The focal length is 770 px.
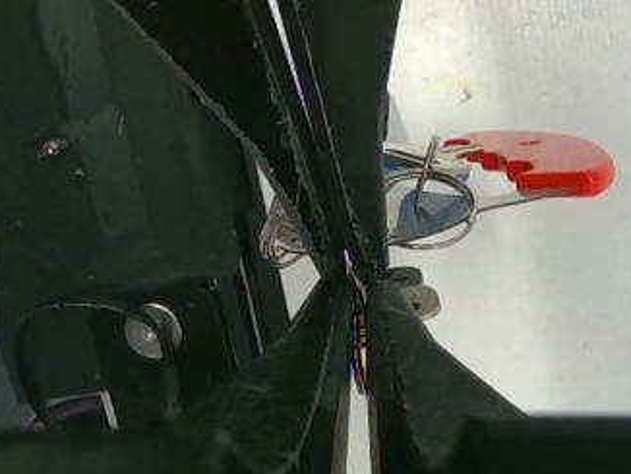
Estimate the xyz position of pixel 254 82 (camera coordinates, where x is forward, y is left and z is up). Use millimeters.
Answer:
(96, 8, 20)

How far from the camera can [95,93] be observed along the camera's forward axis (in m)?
0.382

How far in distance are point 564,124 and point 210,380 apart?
0.218 m

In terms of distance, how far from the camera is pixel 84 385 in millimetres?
425

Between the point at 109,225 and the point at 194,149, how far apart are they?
0.061m

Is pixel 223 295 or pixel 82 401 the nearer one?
pixel 223 295

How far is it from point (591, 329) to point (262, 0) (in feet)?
1.075

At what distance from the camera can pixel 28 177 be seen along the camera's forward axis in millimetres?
400

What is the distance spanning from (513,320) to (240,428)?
1.046ft

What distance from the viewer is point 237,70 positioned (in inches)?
3.68

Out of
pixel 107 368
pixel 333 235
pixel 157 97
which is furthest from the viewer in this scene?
pixel 107 368

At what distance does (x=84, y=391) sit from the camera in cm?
42.6

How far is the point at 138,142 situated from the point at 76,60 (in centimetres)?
4.9

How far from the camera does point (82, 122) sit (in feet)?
1.271

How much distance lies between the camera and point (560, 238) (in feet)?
1.193

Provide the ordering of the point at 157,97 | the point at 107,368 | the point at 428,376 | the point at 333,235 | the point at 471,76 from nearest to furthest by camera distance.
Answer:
1. the point at 428,376
2. the point at 333,235
3. the point at 471,76
4. the point at 157,97
5. the point at 107,368

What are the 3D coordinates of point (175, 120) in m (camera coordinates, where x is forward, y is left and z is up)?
(0.381, 0.069, 0.058)

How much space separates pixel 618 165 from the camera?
0.350 m

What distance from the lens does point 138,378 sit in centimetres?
40.7

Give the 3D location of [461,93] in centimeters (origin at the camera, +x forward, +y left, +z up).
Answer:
(35.3, -6.9, 6.8)

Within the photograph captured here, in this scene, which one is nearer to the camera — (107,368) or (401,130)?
(401,130)

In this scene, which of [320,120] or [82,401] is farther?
[82,401]

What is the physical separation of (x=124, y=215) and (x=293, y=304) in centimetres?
9.7
